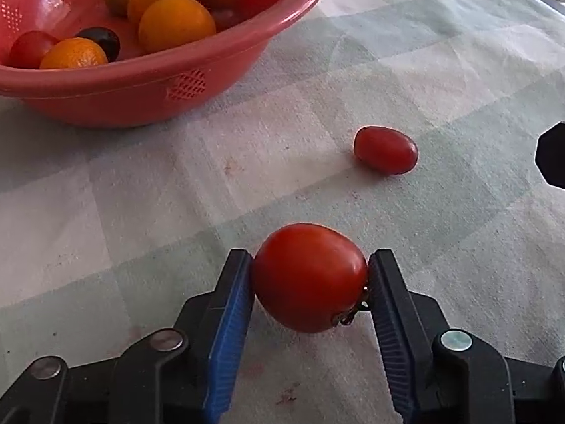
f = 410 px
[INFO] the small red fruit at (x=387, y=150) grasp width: 2 centimetres.
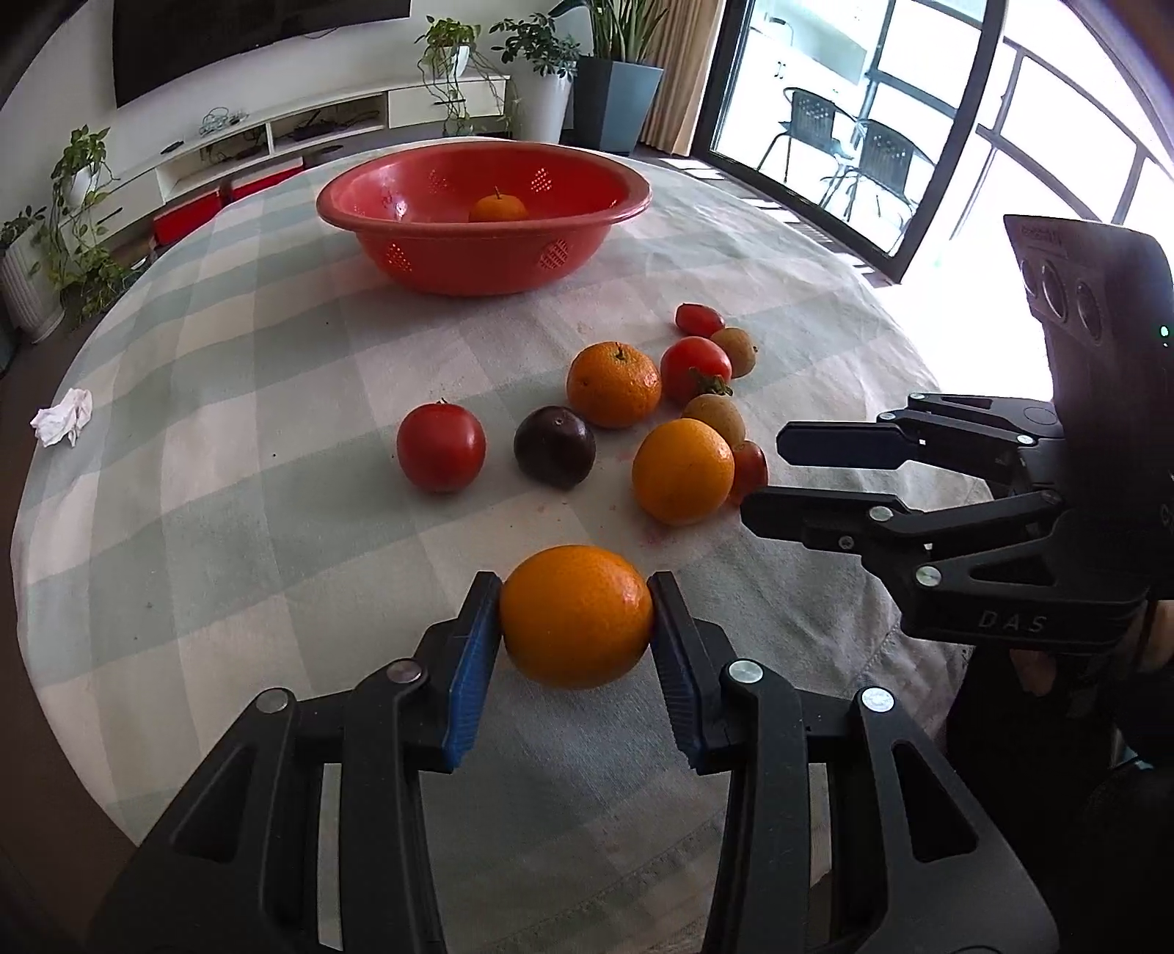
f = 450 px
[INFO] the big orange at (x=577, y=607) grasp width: 4 centimetres.
